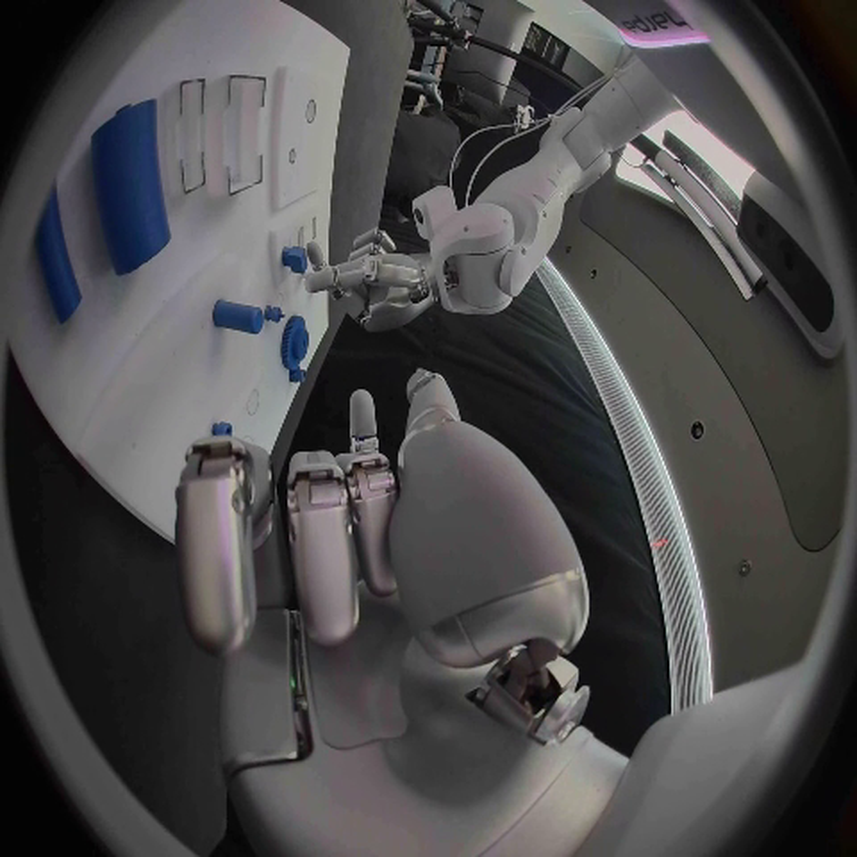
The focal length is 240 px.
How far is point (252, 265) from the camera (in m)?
0.167
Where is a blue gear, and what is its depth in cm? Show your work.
Location: (295, 340)
Edge pixels: (294, 316), (294, 381)
Apparent size = 381 - 316 = 65 px
Physical size ≈ 7.4 cm
Depth = focal length · physical size / apparent size = 240 · 7.4 / 65 = 27.3 cm
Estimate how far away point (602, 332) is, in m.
1.532
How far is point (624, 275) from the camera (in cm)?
134.0
